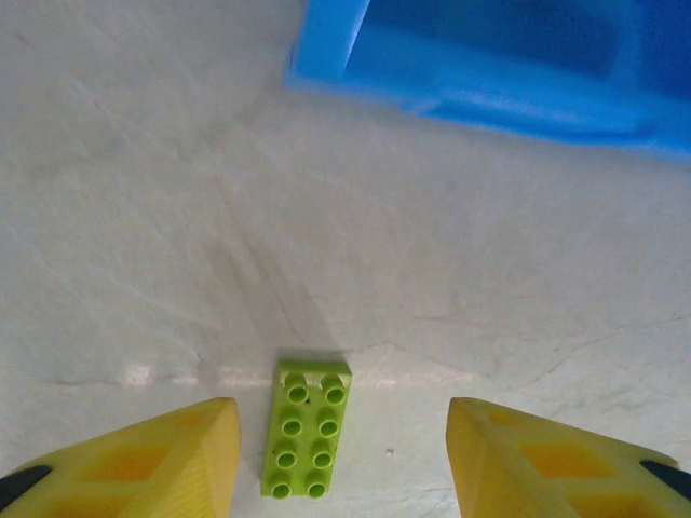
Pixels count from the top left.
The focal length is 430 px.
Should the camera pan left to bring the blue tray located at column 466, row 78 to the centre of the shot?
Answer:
no
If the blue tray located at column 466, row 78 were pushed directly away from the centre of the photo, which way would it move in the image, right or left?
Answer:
right
